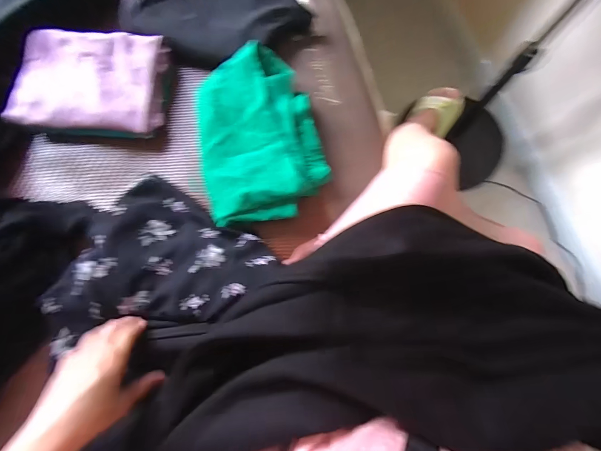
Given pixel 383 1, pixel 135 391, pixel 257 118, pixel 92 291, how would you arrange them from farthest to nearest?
pixel 383 1
pixel 257 118
pixel 92 291
pixel 135 391

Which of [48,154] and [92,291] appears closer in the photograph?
[92,291]

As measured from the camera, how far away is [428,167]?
36.3 centimetres

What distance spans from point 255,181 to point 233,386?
0.260m

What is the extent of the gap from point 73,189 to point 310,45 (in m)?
0.457

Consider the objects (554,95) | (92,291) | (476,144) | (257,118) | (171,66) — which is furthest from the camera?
(476,144)

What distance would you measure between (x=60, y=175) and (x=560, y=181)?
1232mm

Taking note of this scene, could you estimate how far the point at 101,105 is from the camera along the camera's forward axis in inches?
18.03

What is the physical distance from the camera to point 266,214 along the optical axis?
1.376 ft

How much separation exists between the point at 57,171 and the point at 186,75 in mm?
263

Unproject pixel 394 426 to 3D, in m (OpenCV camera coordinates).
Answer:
(0.084, 0.179, 0.264)

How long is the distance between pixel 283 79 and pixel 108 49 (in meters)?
0.292

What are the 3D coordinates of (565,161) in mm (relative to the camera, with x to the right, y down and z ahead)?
(762, -186, 850)

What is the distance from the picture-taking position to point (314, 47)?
504 millimetres

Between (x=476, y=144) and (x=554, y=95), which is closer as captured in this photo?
(x=554, y=95)

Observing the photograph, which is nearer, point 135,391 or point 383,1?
point 135,391

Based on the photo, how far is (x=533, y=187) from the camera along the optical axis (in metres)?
0.958

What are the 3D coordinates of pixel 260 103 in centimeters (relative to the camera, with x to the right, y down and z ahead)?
(-5.9, -18.2, 44.1)

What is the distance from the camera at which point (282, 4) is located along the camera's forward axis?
489 millimetres

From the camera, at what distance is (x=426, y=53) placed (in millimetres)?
1072

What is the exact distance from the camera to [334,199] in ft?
1.517

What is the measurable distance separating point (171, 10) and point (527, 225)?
113.1cm

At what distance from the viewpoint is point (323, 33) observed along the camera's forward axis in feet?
1.671
